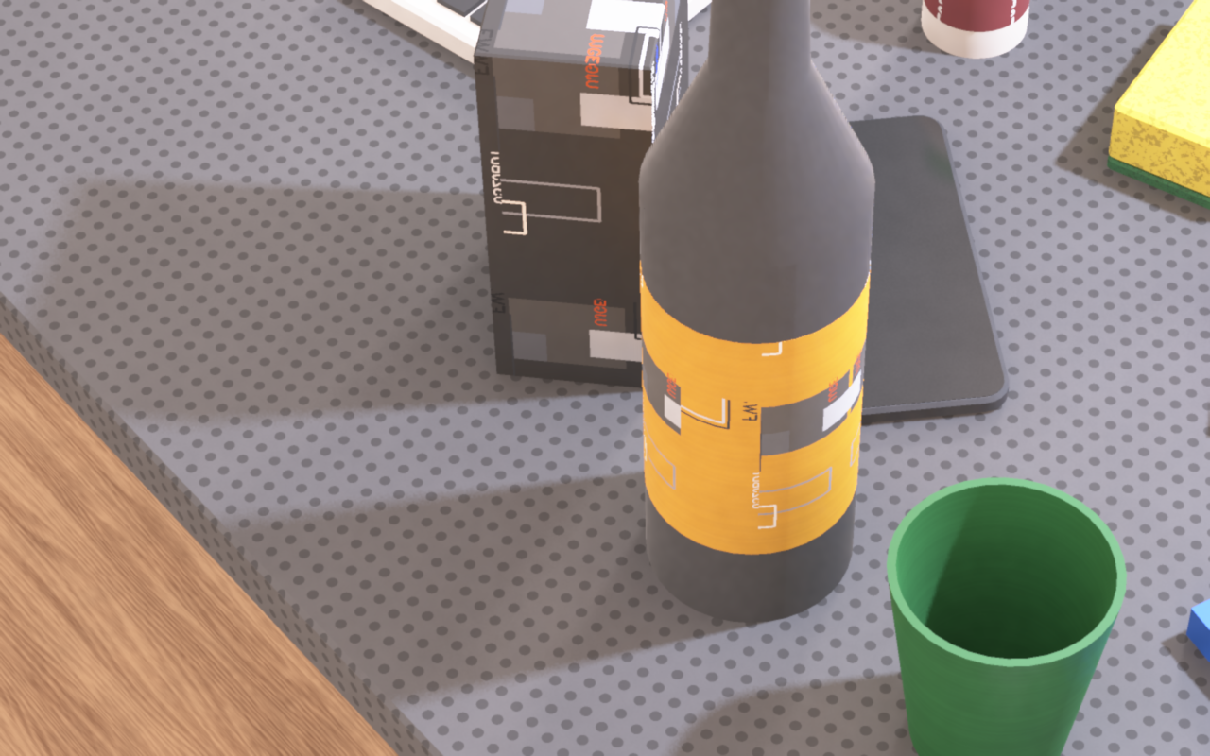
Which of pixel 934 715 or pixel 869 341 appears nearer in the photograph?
pixel 934 715

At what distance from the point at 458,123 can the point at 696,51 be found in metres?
0.108

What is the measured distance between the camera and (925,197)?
1239mm

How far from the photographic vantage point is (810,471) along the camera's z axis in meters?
1.055

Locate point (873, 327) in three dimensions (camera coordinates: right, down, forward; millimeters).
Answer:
(104, -19, 1194)

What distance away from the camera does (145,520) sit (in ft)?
7.756

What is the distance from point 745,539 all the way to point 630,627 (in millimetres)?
63

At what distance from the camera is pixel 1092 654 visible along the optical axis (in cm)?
100.3

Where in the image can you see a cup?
[1002,603]

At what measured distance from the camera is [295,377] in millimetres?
1194

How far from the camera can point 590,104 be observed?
1076mm

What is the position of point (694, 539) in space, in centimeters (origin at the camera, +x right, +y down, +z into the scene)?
(3.1, 5.6, 108.5)

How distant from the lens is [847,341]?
1020 mm

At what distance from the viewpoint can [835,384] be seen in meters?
1.030

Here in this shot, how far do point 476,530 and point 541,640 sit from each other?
56mm

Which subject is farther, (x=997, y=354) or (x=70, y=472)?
(x=70, y=472)

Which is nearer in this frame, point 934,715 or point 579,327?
point 934,715
